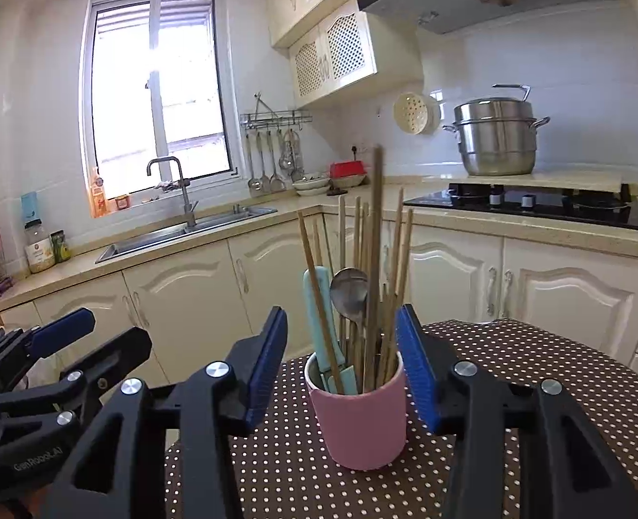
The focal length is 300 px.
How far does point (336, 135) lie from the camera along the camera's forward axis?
1.87 metres

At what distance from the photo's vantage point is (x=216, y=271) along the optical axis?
109.3 centimetres

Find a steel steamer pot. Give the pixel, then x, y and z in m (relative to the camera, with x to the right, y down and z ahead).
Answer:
(498,137), at (0.536, -0.362, 0.724)

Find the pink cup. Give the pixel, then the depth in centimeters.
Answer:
(362, 416), 20.1 centimeters

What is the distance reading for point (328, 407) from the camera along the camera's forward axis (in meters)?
0.21

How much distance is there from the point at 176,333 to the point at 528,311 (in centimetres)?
116.2

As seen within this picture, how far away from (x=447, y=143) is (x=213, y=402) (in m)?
1.48

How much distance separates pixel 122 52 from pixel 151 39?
0.648ft

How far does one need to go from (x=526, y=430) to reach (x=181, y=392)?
98 mm

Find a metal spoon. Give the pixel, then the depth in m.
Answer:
(350,292), 0.258 m

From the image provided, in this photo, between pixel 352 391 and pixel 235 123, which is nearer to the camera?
pixel 352 391

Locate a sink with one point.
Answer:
[185,234]

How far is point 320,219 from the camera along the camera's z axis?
1.29 metres

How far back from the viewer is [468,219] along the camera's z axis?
686 millimetres

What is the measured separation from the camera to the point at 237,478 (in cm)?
23.2

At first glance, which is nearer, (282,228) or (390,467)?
(390,467)

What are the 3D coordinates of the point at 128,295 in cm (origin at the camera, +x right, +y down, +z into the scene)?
(-69.3, 14.1, 92.0)

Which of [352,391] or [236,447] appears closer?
[352,391]

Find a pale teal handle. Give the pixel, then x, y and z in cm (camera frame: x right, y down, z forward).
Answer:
(313,311), at (-0.5, 4.5, 25.7)

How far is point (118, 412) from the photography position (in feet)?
0.19

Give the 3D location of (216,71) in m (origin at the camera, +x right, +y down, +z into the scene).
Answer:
(-0.657, -1.135, 1.495)

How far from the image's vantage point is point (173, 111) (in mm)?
1442
